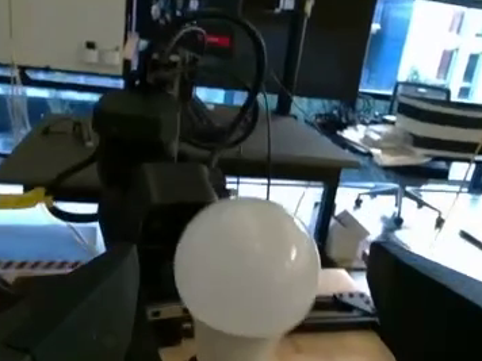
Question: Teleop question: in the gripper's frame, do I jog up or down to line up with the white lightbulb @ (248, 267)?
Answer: down

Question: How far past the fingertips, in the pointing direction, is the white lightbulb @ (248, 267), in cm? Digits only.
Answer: 4.6

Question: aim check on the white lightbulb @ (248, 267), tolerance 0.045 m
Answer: Yes.

